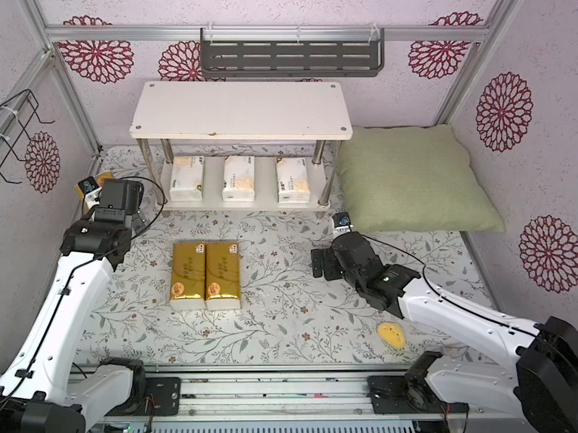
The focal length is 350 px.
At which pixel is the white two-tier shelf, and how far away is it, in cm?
(220, 146), 124.9 cm
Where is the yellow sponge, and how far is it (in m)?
(393, 333), 0.820 m
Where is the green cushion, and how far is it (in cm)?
(395, 179), 98.2 cm
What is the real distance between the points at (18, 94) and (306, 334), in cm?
89.0
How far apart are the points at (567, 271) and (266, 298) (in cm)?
66.0
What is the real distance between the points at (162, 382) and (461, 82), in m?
1.147
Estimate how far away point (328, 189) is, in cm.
95.6
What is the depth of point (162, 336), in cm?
83.7
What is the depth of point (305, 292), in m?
0.906
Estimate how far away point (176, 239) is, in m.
1.006
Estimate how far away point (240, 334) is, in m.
0.845
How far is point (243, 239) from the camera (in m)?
1.007
